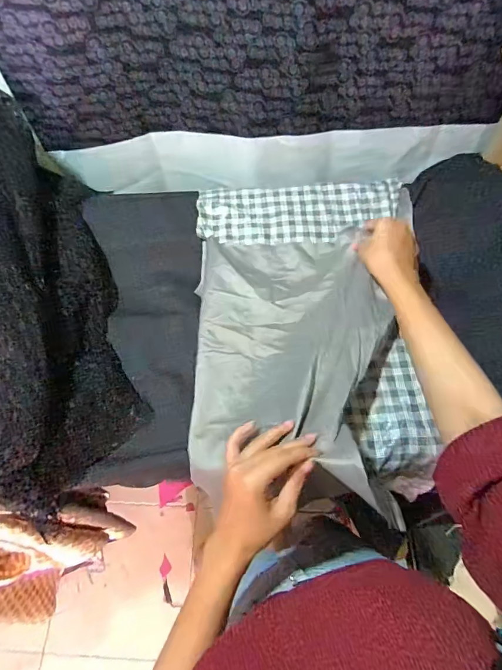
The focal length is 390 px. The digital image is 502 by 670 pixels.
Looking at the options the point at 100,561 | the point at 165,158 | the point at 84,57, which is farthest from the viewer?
the point at 100,561

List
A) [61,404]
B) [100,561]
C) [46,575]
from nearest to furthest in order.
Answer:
[61,404], [46,575], [100,561]

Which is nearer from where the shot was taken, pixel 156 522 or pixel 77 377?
pixel 77 377

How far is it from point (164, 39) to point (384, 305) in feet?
1.846

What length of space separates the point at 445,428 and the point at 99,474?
394 millimetres

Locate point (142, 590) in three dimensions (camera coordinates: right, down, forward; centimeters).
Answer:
(-33.4, 78.8, 120.0)

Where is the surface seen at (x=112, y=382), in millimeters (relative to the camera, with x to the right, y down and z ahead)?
(-180, 62, 508)

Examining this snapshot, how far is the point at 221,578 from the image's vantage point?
363 millimetres

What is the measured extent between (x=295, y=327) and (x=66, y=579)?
3.644 feet

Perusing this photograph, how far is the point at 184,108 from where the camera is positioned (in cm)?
75.2

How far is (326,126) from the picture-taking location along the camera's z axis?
2.518ft

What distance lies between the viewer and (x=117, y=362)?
0.532 meters

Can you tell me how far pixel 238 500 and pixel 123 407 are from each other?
217 millimetres

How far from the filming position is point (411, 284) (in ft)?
1.592

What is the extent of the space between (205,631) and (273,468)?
157 millimetres

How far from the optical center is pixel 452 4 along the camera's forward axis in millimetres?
603

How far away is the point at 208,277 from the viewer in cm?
57.3

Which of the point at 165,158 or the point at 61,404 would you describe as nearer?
the point at 61,404

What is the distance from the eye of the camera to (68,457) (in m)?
0.449

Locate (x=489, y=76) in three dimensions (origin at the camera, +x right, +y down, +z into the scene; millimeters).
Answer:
(413, -447, 688)

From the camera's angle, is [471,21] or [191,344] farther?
[471,21]

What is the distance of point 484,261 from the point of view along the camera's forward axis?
0.661m

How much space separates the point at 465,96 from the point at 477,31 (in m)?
0.112
